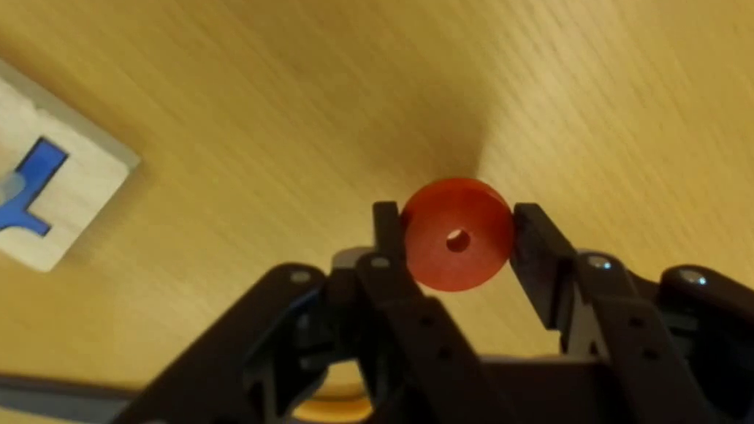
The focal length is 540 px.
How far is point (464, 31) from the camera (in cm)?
17.5
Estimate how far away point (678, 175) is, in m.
0.199
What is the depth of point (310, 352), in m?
0.116
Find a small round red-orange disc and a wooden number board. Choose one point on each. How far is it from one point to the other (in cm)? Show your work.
Small round red-orange disc: pixel (457, 221), depth ≈ 15.9 cm
Wooden number board: pixel (6, 163), depth ≈ 17.0 cm
Difference across the image ≈ 14.2 cm
Depth difference = 17.0 − 15.9 = 1.1 cm
Straight-line distance = √(difference across the image² + depth difference²) = √(14.2² + 1.1²) = 14.2 cm
